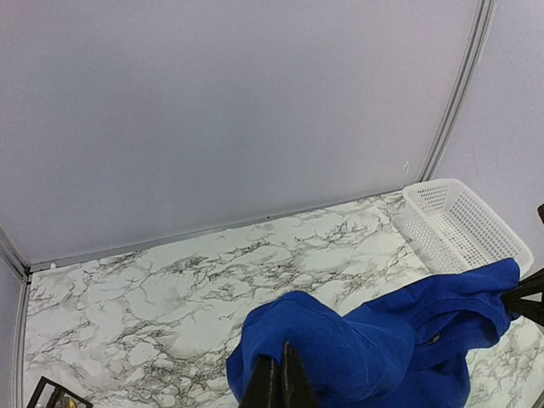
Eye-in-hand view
Input: Looking at this photo, is the point at (408, 199) farther from the camera than the point at (212, 101)?
Output: yes
Input: Looking at this photo, is the point at (144, 297) farther from the camera than the point at (44, 108)?
Output: yes
Input: Looking at this photo, is the point at (283, 77) farther from the camera than the point at (416, 247)?
Output: no
Input: Estimate the real-world distance between the point at (144, 297) and the point at (44, 108). Roughly is fine.
Output: about 40 centimeters
Input: Please report the distance between the lens and the point at (117, 382). Roughly is fine.
Output: about 37 centimeters
Input: Using depth, how far is the point at (416, 247) from the point at (408, 199)? Roughly is fine.
Output: about 13 centimeters
